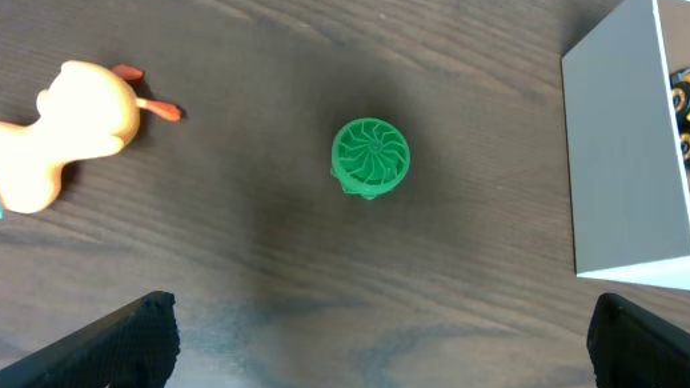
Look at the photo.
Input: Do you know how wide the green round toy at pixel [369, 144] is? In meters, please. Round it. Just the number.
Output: 0.05
